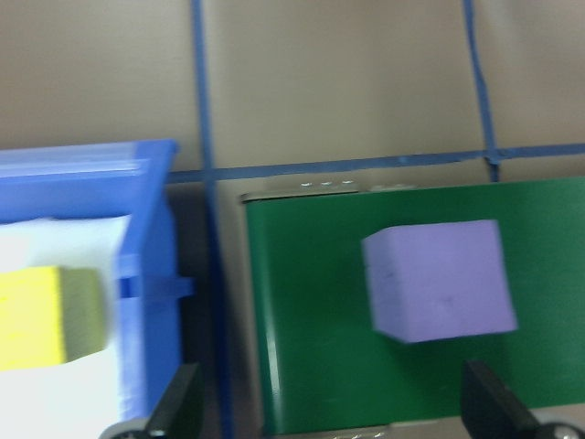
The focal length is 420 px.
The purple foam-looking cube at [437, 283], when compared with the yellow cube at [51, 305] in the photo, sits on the right.
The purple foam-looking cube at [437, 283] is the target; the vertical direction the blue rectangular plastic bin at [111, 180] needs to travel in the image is down.
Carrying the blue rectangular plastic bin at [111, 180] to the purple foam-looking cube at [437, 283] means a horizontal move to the right in the frame.
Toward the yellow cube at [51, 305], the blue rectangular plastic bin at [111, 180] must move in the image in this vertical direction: down.
